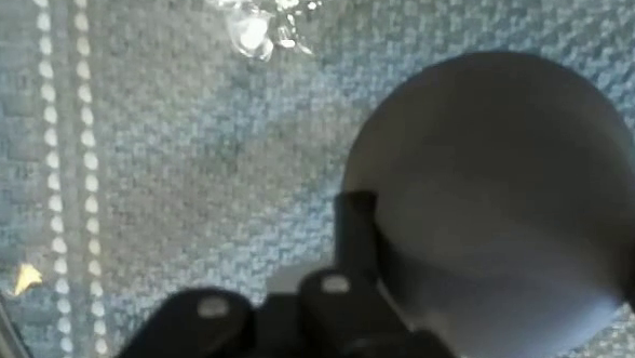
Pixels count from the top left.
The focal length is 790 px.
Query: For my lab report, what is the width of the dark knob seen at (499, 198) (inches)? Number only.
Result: 2.1
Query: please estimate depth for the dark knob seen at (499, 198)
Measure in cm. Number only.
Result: 14.6
